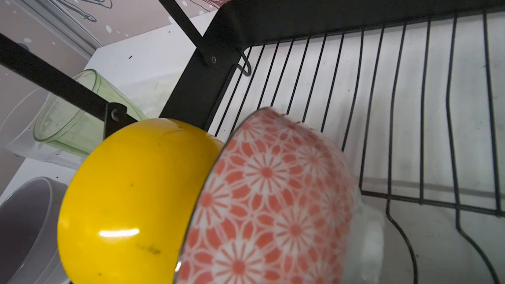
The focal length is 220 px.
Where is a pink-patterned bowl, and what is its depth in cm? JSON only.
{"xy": [279, 266], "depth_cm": 6.3}
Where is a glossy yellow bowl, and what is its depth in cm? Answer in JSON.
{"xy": [136, 185], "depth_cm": 10.3}
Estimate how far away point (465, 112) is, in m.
0.154
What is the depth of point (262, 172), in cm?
7.0
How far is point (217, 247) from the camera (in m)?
0.062
